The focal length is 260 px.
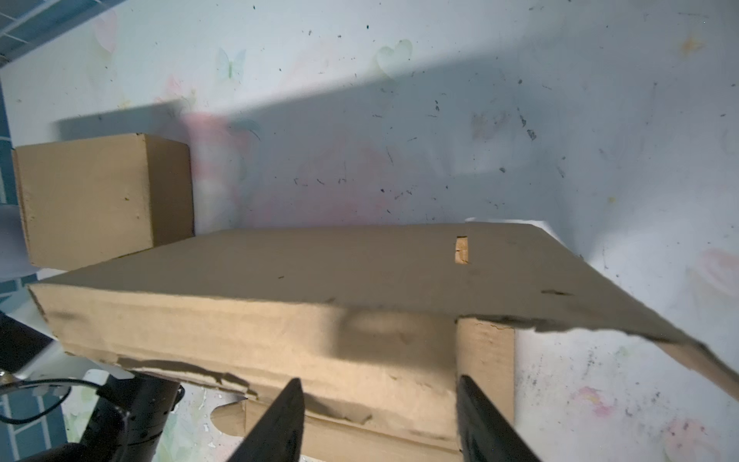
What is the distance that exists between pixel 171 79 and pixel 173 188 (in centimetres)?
13.5

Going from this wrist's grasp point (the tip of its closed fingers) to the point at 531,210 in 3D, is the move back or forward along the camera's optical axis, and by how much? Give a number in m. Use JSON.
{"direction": "forward", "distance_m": 0.125}

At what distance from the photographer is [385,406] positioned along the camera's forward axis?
0.10 m

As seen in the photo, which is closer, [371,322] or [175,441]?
[371,322]

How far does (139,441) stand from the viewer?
0.744ft

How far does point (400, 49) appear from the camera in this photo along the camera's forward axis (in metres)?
0.24

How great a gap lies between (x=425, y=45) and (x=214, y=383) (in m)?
0.28

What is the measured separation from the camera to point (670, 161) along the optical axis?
0.616ft

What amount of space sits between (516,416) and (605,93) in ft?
0.86

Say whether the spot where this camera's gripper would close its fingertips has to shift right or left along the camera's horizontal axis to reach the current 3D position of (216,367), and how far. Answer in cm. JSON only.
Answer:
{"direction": "left", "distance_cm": 7.8}

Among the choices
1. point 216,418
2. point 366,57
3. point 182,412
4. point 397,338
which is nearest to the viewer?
point 397,338

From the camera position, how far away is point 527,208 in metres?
0.22

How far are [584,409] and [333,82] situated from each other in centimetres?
36.2

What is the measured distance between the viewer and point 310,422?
310mm

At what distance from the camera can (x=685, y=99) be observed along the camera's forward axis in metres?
0.18

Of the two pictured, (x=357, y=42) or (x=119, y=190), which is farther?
(x=119, y=190)

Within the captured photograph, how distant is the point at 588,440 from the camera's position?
8.80 inches

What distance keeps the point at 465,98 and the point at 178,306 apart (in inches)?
9.79

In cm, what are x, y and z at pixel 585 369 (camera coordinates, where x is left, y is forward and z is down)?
(-17.6, 21.9, 10.0)

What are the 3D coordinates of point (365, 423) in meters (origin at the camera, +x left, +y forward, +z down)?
(0.004, 0.102, 0.066)

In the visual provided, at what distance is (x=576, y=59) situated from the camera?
19.9cm

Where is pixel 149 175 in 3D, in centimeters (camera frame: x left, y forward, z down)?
(25.3, 29.0, -6.9)

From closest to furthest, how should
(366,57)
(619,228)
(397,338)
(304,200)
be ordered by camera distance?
(397,338) → (619,228) → (366,57) → (304,200)

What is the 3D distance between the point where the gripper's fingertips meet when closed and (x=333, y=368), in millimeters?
18

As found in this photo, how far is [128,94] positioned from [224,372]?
434mm

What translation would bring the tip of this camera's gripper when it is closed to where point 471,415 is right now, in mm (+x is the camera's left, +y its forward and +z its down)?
(-29, -18, -3)

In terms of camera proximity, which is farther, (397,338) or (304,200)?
(304,200)
